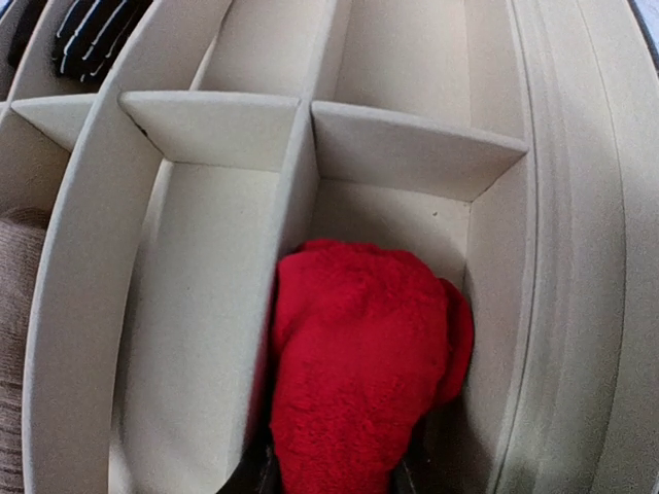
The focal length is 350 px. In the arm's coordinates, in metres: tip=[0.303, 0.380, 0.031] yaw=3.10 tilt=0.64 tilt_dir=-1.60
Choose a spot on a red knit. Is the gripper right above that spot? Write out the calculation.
Red knit: pixel (374, 333)
Spot straight below the gripper: (336, 424)
Error right in the image ~ 0.009 m
Error up in the image ~ 0.028 m
Image right, in the arm's axes = (cos(yaw), sin(yaw)) = (cos(3.10), sin(3.10)) = (-0.999, 0.042)
Image up, in the arm's axes = (-sin(yaw), cos(yaw)) = (-0.042, -0.999)
Move = error right * image right + error up * image up = 0.009 * (-0.999, 0.042) + 0.028 * (-0.042, -0.999) = (-0.010, -0.028) m
Target = tip + move = (0.303, 0.380) + (-0.010, -0.028) = (0.293, 0.352) m
Length of the move = sqrt((-0.010)**2 + (-0.028)**2) = 0.030 m
Lined up (within 0.02 m)? 0.030 >= 0.02, so no
